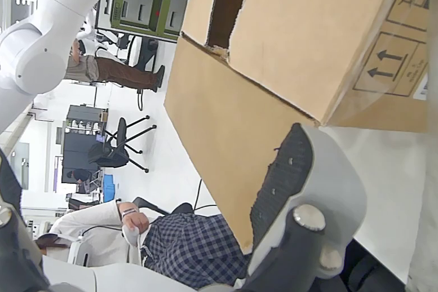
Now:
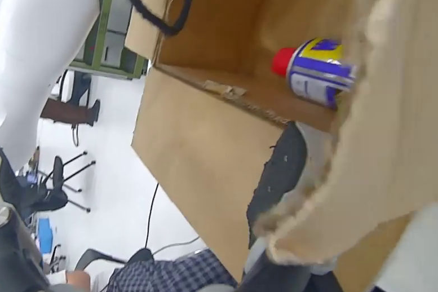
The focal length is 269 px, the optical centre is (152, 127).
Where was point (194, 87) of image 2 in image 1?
[206, 53]
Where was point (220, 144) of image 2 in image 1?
[214, 99]
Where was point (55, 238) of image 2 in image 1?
[117, 193]
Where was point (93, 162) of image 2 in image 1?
[154, 126]
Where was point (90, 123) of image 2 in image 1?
[154, 89]
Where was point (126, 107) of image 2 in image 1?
hidden
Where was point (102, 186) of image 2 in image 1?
[161, 149]
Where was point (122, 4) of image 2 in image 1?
out of view
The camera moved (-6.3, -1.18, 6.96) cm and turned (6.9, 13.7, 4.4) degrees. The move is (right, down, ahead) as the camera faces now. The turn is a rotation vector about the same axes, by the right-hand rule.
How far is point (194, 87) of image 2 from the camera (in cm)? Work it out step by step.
Same point in image 1: (206, 53)
Lens distortion: small
With the camera's turn undone = (206, 53) rotated by (-6.9, -13.7, -4.4) degrees = (136, 87)
Shift in x = 136 - 194 = -58 px
Pixels from centre = 136 - 152 = -16 px
Depth = (focal length * move right - pixels from centre * move ahead) / shift = (269 * (-6.3) - (-16) * 6.96) / (-58) = (-1694.7 - (-111.36)) / (-58) = -1583.34 / (-58) = 27.3 cm
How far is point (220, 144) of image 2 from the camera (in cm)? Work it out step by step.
Same point in image 1: (214, 99)
Lens distortion: small
With the camera's turn undone = (214, 99) rotated by (-6.9, -13.7, -4.4) degrees = (147, 130)
Shift in x = 147 - 220 = -73 px
Pixels from centre = 147 - 152 = -5 px
Depth = (focal length * move right - pixels from centre * move ahead) / shift = (269 * (-6.3) - (-5) * 6.96) / (-73) = (-1694.7 - (-34.8)) / (-73) = -1659.9 / (-73) = 22.7 cm
